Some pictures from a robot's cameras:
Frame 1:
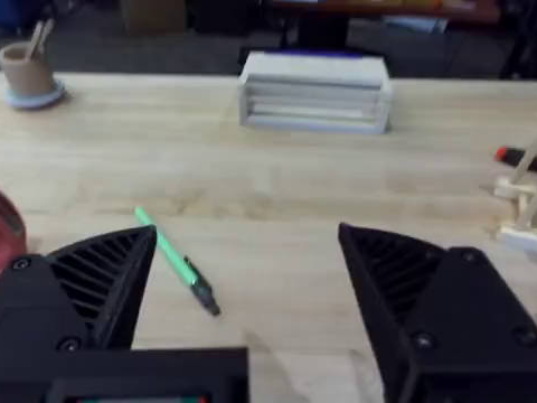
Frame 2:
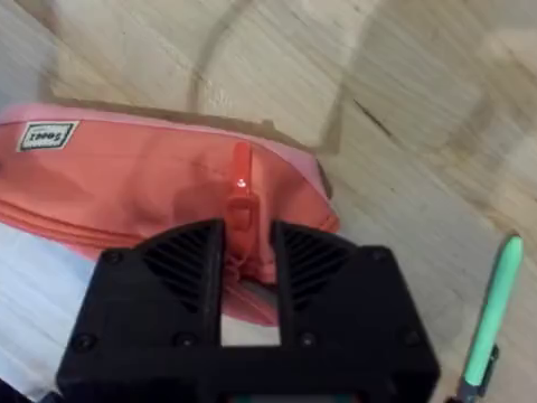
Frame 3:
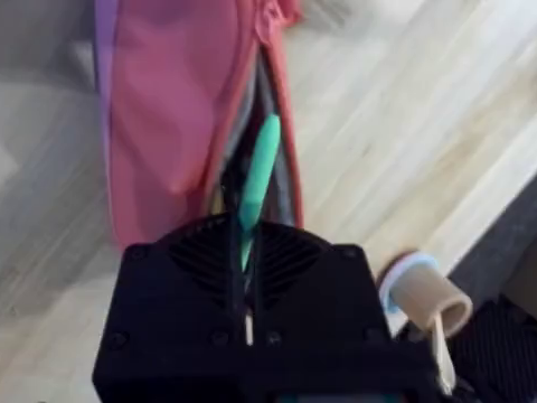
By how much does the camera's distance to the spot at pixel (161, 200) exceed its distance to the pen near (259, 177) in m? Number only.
0.037
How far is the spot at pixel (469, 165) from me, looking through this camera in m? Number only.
0.450
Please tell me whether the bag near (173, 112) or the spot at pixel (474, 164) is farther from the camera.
spot at pixel (474, 164)
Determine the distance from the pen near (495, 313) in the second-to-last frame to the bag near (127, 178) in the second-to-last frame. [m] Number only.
0.234
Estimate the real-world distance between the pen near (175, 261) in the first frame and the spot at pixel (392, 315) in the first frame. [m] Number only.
0.255
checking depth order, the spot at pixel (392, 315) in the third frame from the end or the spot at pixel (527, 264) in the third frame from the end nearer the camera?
spot at pixel (392, 315) in the third frame from the end
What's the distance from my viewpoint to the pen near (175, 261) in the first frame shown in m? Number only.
0.349
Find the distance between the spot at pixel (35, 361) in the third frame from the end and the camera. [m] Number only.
0.097
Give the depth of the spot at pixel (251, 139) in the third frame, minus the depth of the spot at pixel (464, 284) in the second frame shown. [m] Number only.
-0.062
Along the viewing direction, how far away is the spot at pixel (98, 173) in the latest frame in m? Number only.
0.252
